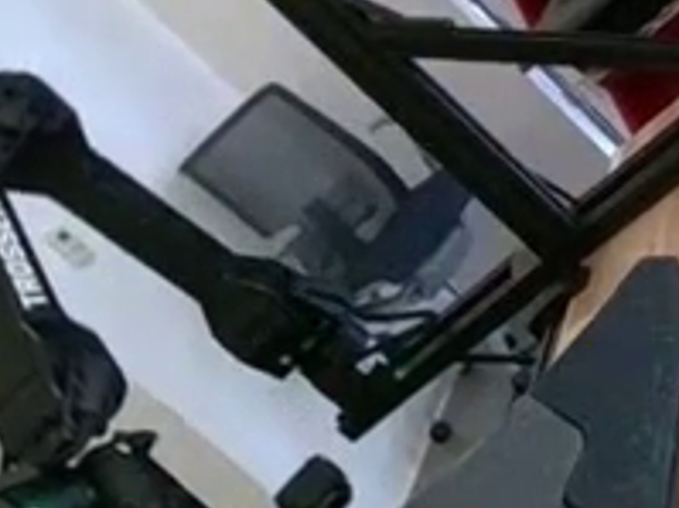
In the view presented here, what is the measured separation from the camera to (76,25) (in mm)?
3026

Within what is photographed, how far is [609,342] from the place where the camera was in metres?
0.082

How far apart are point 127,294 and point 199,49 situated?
2.456 feet

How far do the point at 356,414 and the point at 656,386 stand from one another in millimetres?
913

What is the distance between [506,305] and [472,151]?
136 mm

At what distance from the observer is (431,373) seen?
37.03 inches

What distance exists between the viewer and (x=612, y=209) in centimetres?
79.1

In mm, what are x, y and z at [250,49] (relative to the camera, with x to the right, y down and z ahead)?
(-230, -560, 3101)

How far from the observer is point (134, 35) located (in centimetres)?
311.6

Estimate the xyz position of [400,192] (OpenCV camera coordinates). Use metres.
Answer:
(0.169, -0.163, 2.963)

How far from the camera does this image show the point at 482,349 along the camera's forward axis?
92.2 centimetres

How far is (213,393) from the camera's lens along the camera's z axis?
9.161ft

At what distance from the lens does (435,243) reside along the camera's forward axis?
2595mm

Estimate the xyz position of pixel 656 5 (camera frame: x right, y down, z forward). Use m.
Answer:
(0.311, -0.245, 1.046)

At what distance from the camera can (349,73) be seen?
79.0 centimetres
